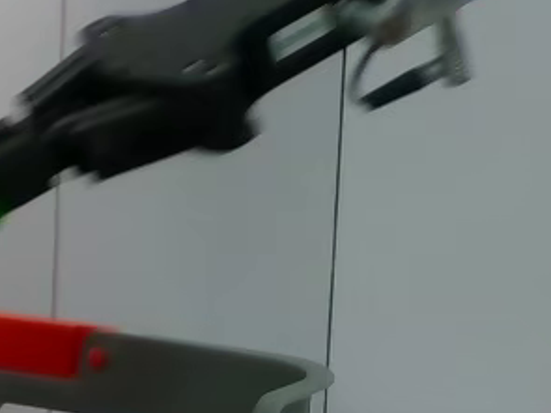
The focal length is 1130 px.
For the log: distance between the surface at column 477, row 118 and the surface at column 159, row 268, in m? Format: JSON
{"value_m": 0.322}

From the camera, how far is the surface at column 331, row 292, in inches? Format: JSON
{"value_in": 39.6}

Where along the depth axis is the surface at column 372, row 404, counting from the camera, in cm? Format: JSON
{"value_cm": 98.6}

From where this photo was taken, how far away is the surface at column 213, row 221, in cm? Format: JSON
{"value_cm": 83.2}

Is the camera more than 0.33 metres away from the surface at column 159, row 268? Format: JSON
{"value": true}

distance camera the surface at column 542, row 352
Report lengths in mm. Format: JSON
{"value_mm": 917}

